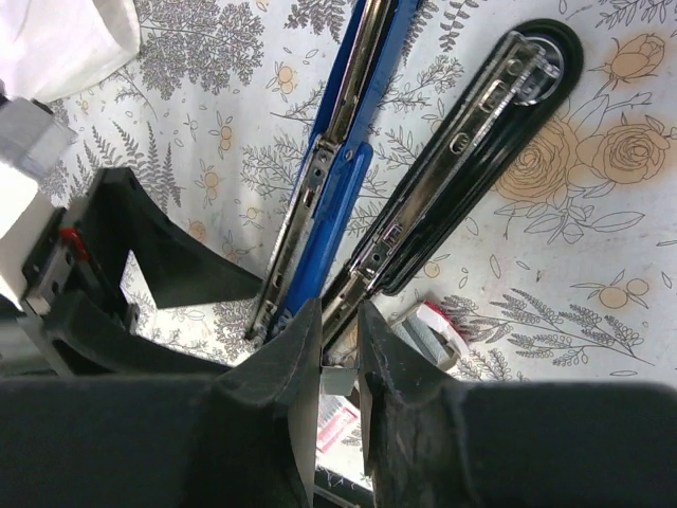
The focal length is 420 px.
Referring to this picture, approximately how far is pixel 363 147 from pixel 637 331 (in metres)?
0.17

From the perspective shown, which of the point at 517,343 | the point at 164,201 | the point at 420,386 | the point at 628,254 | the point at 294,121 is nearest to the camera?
the point at 420,386

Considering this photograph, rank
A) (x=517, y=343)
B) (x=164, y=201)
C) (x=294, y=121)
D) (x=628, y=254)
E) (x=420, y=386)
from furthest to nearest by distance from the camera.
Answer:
1. (x=164, y=201)
2. (x=294, y=121)
3. (x=517, y=343)
4. (x=628, y=254)
5. (x=420, y=386)

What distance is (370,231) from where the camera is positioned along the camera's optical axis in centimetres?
22.6

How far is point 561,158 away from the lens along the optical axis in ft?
0.64

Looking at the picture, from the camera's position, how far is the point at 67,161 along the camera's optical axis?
15.08 inches

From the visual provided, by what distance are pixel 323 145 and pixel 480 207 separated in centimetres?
9.1

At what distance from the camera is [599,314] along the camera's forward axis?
201 millimetres

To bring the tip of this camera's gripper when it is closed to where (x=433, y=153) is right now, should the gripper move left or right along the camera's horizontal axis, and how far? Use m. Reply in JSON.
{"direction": "right", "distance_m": 0.046}

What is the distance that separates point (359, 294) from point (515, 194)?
100mm

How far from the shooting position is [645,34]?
0.565 feet

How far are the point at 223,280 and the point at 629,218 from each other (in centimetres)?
23.3

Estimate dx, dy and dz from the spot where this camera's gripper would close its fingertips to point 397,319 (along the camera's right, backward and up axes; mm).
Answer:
(34, -103, -18)

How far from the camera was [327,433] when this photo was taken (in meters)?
0.30

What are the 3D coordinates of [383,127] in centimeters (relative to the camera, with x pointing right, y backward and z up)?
(2.3, -23.4, 7.4)

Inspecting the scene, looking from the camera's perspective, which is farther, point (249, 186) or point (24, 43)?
point (24, 43)

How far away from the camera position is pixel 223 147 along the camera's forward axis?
291mm

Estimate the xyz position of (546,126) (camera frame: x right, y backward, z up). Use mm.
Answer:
(97, -196, 63)

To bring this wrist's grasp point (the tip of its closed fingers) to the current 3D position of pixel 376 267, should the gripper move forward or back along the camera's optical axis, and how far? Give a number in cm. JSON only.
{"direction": "forward", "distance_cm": 7.8}

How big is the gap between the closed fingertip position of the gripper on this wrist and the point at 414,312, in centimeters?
10.7

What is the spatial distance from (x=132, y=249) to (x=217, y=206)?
2.80 inches

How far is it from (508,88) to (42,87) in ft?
1.17

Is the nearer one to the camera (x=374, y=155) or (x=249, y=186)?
(x=374, y=155)

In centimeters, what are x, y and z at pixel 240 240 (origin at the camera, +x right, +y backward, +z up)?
(-7.4, -30.0, 1.3)

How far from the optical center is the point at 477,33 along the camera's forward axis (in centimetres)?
20.2

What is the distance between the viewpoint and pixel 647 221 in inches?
7.25

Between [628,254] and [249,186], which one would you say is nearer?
[628,254]
